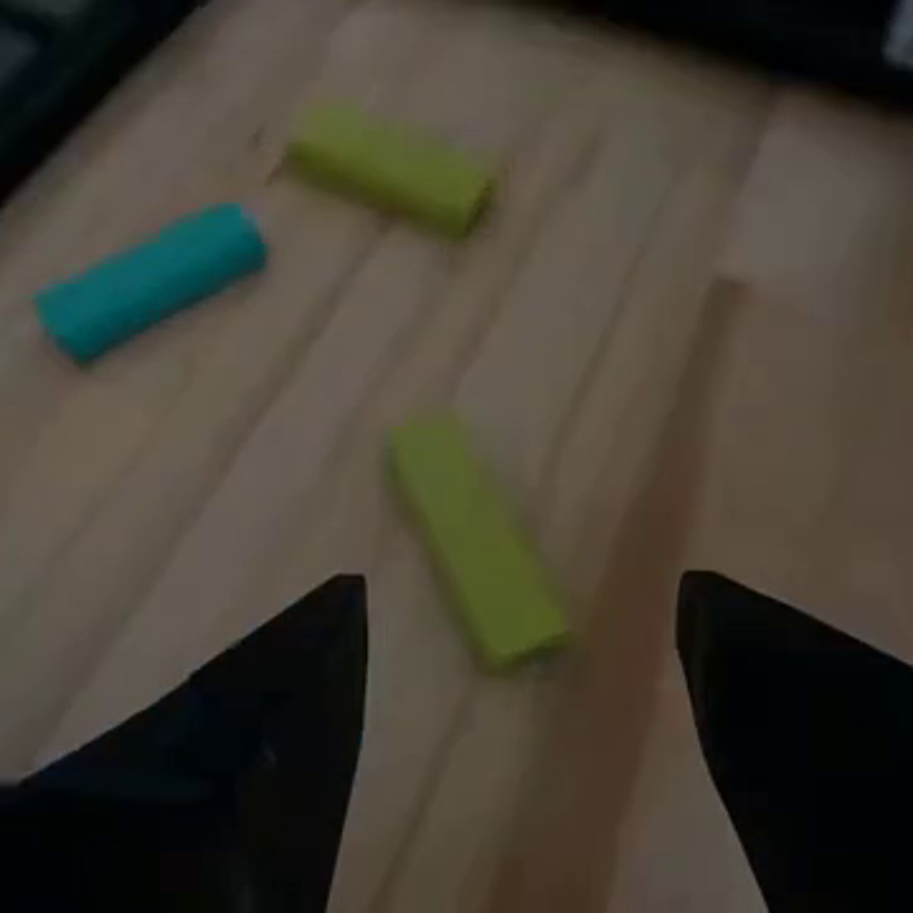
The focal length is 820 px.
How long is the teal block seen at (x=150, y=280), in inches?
3 in
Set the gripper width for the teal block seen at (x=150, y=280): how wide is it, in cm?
3 cm
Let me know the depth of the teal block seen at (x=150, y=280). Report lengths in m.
0.27 m
